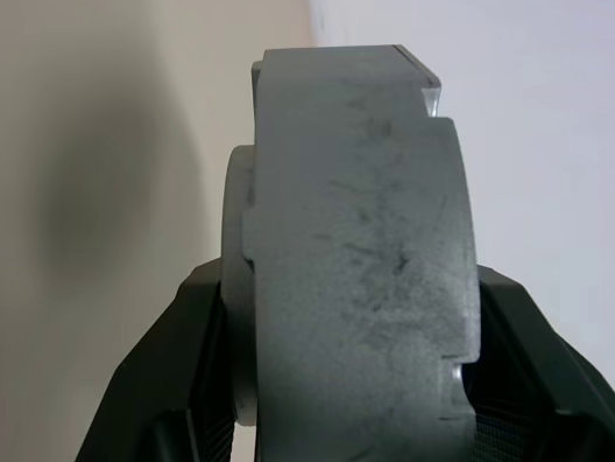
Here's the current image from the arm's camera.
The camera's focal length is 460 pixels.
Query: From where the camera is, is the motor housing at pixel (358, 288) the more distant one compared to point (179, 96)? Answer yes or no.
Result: no
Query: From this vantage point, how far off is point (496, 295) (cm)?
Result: 7.1 cm
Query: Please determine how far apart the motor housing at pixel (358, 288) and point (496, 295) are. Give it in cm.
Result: 2.5 cm
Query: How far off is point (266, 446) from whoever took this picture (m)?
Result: 0.061 m
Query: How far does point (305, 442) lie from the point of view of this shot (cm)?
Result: 6.0 cm
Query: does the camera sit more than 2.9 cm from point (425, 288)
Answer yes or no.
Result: yes
